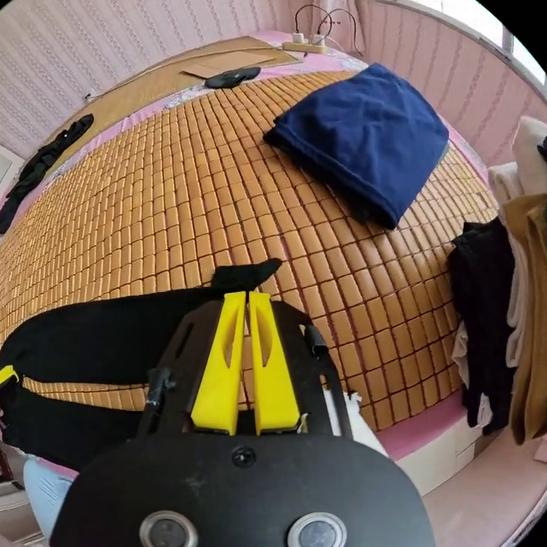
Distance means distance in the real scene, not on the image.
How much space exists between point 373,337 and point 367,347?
14 mm

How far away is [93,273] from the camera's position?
0.906ft

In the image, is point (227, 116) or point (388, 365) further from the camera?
point (227, 116)

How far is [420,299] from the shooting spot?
225 mm

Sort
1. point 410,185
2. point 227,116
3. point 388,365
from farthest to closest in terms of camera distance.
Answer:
point 227,116 > point 410,185 > point 388,365

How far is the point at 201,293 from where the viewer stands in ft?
0.786

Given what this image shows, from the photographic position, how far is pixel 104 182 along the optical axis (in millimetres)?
351

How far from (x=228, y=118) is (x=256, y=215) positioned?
27.9 centimetres

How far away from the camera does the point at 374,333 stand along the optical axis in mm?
218

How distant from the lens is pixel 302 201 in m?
0.281

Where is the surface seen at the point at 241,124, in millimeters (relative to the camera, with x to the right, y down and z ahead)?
(-55, -299, 358)

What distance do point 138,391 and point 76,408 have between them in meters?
0.150

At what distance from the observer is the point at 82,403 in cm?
19.3

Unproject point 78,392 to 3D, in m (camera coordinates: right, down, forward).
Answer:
(-0.311, 0.188, 0.201)

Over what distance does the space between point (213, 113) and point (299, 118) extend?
0.240 meters

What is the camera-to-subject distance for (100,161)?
39.5 cm

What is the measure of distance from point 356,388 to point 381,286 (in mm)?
120

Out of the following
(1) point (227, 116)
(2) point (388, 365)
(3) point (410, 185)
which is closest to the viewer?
(2) point (388, 365)

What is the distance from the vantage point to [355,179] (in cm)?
24.7

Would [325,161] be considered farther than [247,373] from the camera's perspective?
Yes

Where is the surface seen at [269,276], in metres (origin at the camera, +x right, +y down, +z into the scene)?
(-0.005, 0.004, 0.246)

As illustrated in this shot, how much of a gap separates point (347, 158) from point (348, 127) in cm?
6.4
